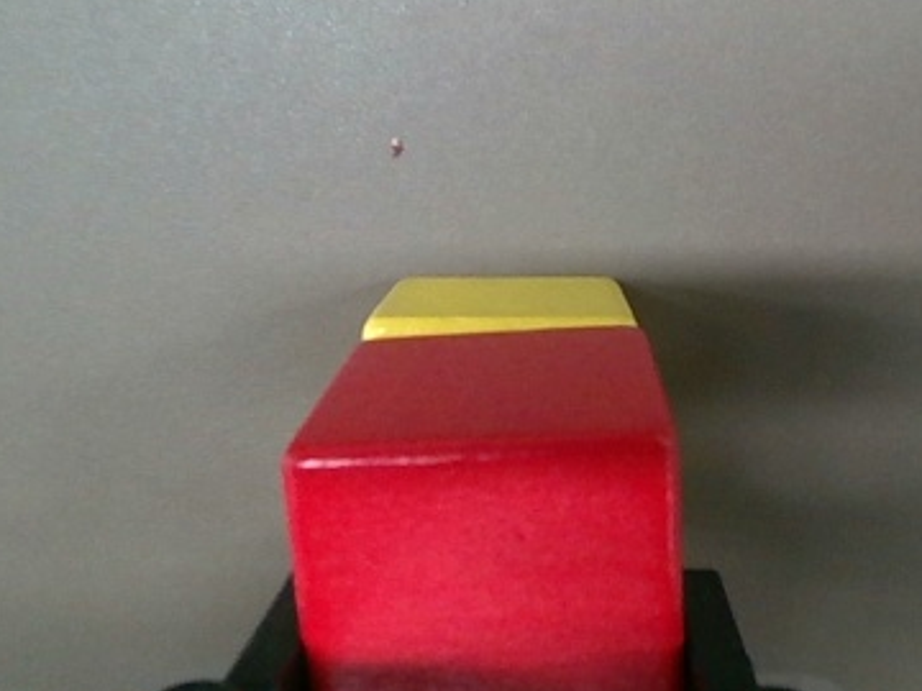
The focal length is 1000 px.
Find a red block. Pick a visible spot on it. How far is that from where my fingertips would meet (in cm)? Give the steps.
Where the fingertips would meet: at (506, 619), depth ≈ 16.4 cm
Red block: at (485, 482), depth ≈ 12.4 cm
Forward = object depth - fingertip depth = 12.4 - 16.4 = -4.0 cm
Right of the fingertips ≈ 0.0 cm
Down from the fingertips ≈ -3.3 cm
Straight-line distance = √(forward² + right² + down²) = √((-4.0)² + 0.0² + (-3.3)²) = 5.2 cm
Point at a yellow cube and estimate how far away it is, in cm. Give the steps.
Position in the image: (426, 303)
Edges: (378, 309), (624, 296)
Apparent span = √((624 - 378)² + (309 - 296)²) = 246 px
Physical span ≈ 4.9 cm
Distance = focal length · physical span / apparent span = 1000 · 4.9 / 246 = 19.9 cm
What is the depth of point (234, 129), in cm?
21.2
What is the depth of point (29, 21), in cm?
20.8
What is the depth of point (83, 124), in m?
0.211
